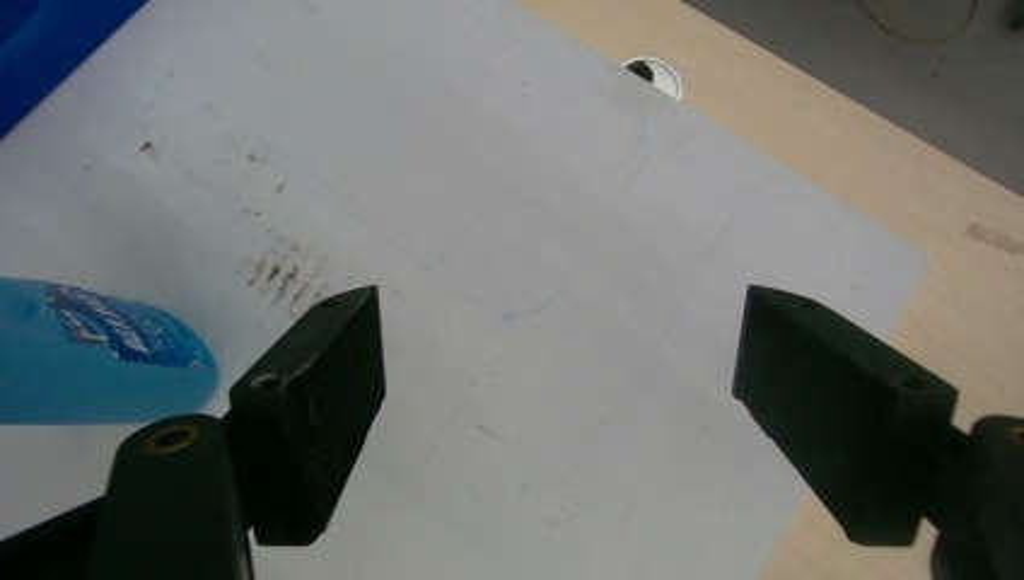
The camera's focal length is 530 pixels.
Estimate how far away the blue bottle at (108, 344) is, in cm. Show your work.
True span ≈ 6.2 cm
Edges: (108, 296), (108, 421)
Span in the image = 421 - 296 = 125 px
Depth = focal length × true span / span in the image = 530 × 6.2 / 125 = 26.3 cm
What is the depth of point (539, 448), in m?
0.326
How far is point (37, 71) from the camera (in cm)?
36.1
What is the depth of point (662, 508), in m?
0.320
